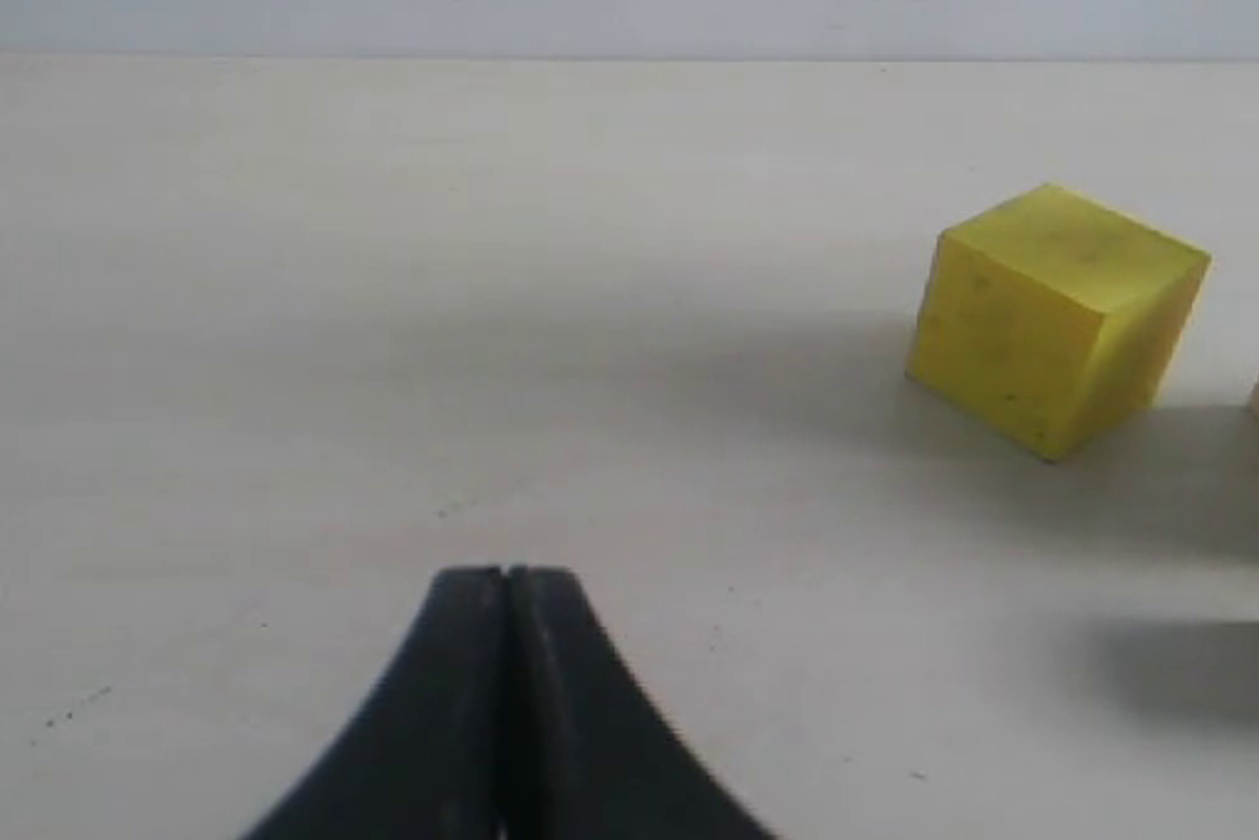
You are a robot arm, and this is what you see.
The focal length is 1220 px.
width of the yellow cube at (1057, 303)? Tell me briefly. Best guess: 85 mm.
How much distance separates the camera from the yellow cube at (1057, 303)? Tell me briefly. The yellow cube at (1057, 303) sits about 374 mm away.
